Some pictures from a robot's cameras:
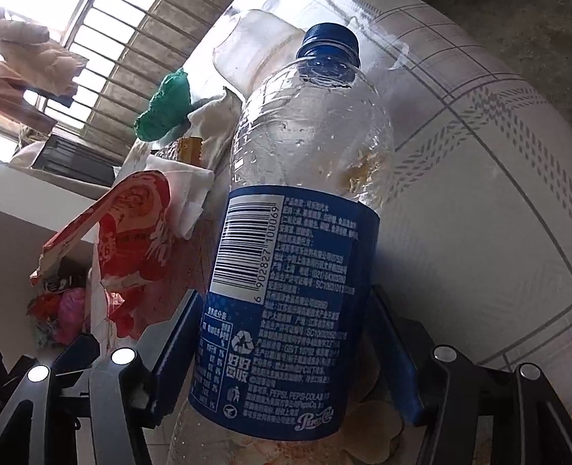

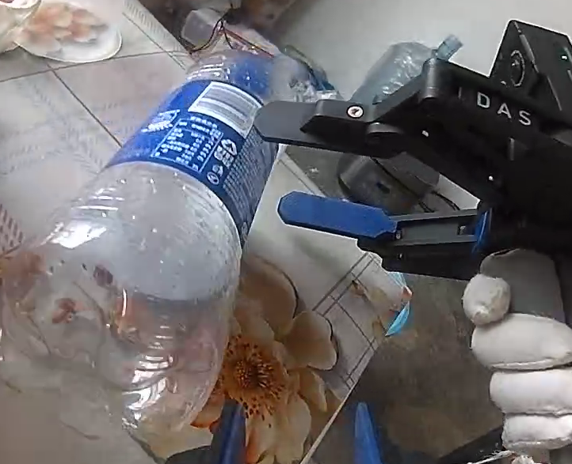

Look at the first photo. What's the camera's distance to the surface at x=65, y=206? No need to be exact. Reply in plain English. It's roughly 1.26 m from the lens.
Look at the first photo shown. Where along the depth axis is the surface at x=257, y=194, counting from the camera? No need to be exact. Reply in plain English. Maybe 0.09 m.
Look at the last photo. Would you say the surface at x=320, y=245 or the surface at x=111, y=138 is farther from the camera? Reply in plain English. It would be the surface at x=320, y=245.
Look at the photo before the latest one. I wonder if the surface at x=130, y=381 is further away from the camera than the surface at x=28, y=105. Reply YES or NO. NO
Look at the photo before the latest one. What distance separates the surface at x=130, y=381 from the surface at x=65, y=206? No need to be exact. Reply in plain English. Estimated: 1.59 m.
